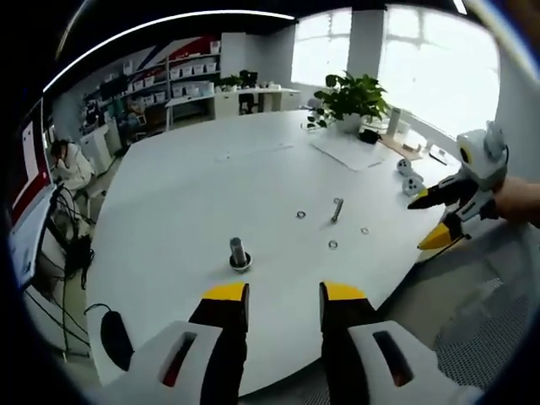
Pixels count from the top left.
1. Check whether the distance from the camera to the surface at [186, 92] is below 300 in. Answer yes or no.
yes
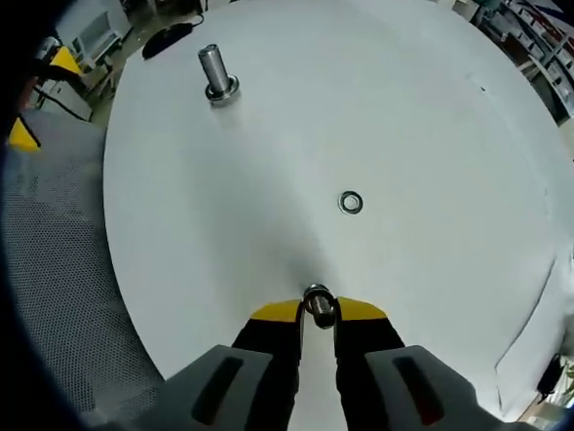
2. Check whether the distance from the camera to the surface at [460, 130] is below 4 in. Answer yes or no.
no
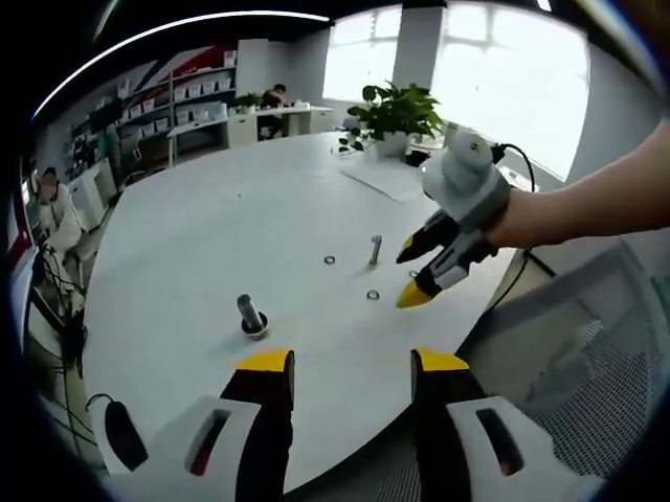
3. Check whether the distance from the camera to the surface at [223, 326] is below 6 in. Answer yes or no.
no
